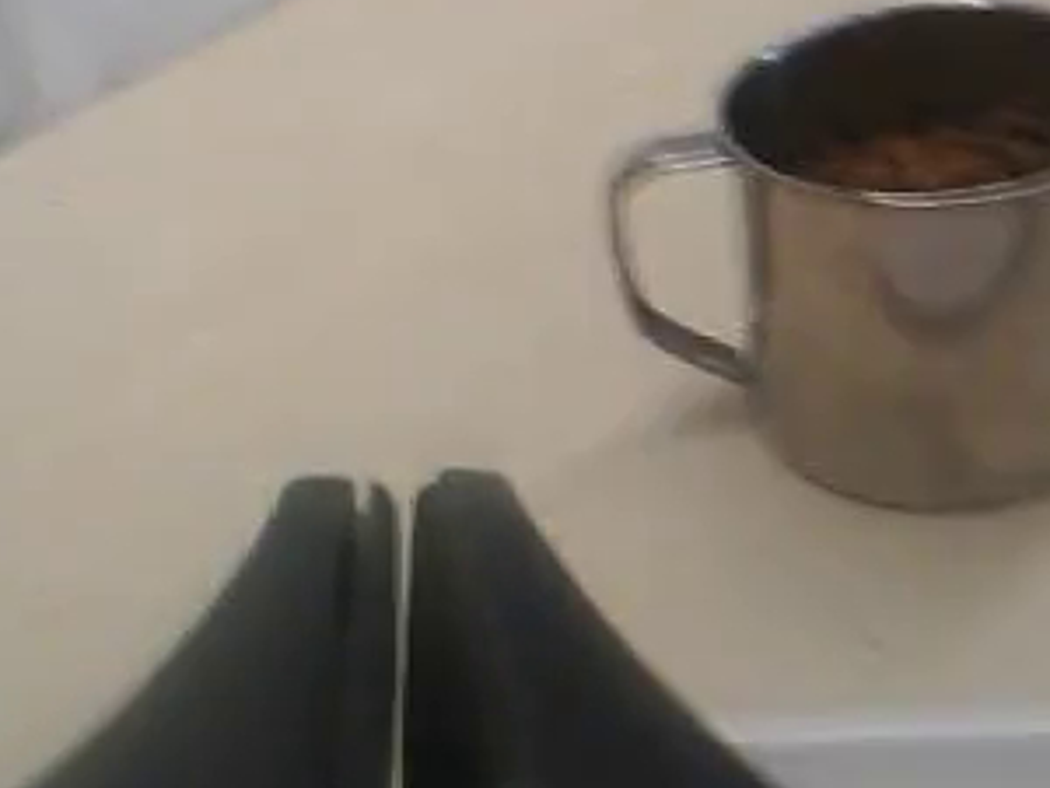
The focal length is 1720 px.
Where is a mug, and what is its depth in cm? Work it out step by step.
Location: (929, 362)
Opposite edges: (845, 491), (900, 7)
Size in pixels = √((900 − 845)² + (491 − 7)²) = 487 px
Actual size ≈ 10.8 cm
Depth = focal length × actual size ÷ size in pixels = 1720 × 10.8 ÷ 487 = 38.1 cm
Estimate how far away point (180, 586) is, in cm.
41.7
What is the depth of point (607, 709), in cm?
8.5
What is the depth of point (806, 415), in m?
0.381
